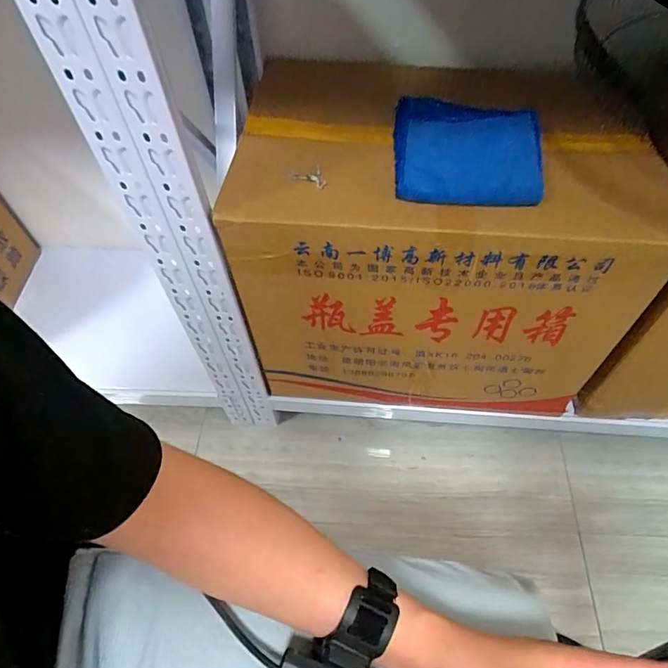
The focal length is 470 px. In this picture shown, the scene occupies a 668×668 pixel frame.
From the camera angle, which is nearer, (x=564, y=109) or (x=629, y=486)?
(x=564, y=109)

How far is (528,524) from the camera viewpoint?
0.928 meters

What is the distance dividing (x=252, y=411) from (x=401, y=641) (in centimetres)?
75.5

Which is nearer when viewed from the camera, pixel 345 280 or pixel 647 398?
pixel 345 280

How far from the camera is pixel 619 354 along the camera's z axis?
733 mm

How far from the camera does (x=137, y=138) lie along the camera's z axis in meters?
0.518

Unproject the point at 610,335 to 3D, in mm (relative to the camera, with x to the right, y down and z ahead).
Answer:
(412, 2, 681)

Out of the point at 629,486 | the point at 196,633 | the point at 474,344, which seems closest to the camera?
the point at 196,633

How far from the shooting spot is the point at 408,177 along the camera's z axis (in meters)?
0.583

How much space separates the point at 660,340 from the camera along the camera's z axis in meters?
0.688

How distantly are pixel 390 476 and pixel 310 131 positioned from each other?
2.260 ft

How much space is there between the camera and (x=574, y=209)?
580 mm

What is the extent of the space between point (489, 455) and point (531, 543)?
0.622ft

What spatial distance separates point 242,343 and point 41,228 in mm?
788

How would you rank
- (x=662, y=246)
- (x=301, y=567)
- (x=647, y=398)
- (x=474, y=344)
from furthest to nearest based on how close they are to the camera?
(x=647, y=398) > (x=474, y=344) > (x=662, y=246) > (x=301, y=567)

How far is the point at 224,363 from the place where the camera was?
87.4 cm

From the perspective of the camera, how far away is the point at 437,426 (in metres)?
1.040

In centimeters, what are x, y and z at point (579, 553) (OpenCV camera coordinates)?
(49.0, 43.7, 89.4)

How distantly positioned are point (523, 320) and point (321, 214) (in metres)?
0.328

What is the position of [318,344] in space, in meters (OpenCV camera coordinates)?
(-0.025, 0.018, 0.787)

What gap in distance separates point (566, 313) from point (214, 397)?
2.250 ft

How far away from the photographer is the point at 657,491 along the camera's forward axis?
95.2cm

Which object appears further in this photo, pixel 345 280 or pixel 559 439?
pixel 559 439
